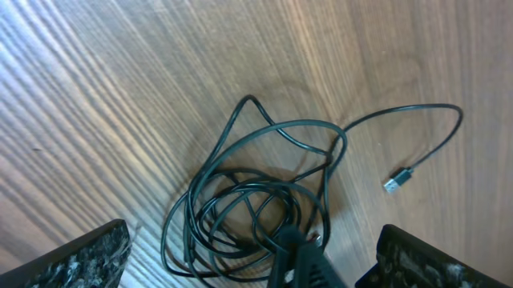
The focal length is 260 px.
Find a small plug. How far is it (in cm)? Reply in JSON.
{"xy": [401, 175], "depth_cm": 28.2}
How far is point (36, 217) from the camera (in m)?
0.185
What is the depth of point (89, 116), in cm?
16.9
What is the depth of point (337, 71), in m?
0.210
